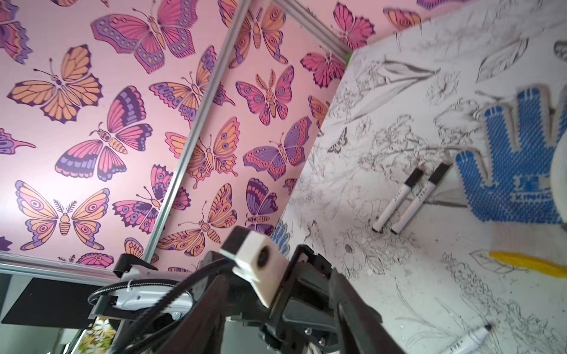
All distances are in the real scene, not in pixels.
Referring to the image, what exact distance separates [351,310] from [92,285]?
0.94m

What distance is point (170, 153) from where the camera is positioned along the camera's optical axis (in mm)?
656

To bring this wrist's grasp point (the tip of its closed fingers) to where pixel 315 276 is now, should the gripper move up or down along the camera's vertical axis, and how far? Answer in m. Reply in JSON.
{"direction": "down", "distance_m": 0.051}

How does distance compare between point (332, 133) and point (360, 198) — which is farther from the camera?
point (332, 133)

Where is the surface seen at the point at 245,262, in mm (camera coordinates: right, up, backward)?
(-28, -73, -172)

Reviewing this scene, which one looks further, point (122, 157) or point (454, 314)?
point (122, 157)

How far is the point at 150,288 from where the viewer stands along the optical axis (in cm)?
33.7

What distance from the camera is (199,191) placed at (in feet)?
2.34

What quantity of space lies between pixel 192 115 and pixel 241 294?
1.819 feet

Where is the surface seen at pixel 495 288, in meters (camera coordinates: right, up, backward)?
(0.263, -0.132, -0.242)

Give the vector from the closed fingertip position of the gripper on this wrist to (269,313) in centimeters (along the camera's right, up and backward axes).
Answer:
(-0.8, -8.8, -11.5)

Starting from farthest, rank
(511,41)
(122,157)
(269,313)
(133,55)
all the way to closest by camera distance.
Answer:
(122,157) → (133,55) → (511,41) → (269,313)

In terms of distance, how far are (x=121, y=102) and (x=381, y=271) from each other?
0.78 metres

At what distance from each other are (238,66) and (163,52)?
21.8 centimetres

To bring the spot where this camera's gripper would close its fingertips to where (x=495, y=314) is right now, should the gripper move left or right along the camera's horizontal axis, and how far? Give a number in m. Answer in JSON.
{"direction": "right", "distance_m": 0.257}

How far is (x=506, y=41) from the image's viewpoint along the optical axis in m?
0.31

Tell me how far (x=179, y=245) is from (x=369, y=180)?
682 millimetres

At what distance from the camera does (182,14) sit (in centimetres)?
57.6

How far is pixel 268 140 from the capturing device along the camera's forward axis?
745mm

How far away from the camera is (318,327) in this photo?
0.18 meters

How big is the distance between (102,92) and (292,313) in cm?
72.1

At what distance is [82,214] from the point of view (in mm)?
624

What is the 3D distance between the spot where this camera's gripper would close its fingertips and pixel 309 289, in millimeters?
134

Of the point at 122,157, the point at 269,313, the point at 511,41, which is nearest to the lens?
the point at 269,313

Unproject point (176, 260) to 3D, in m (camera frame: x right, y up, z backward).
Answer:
(-0.380, -0.311, -0.750)

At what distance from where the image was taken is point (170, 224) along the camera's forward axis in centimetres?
71.0

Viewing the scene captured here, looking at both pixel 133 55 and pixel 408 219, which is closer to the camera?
pixel 408 219
